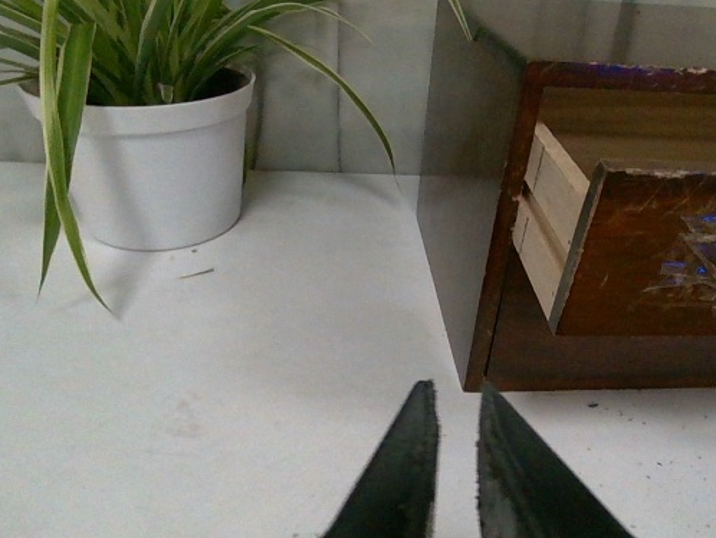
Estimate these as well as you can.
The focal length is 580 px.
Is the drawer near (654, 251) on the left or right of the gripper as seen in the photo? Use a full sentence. In this image, the drawer near (654, 251) sits on the gripper's right.
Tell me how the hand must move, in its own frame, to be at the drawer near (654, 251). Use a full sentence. It's 3.6 in to the right, 1.2 in down and 4.8 in forward in the gripper's frame.
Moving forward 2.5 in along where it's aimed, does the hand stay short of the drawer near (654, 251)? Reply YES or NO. YES
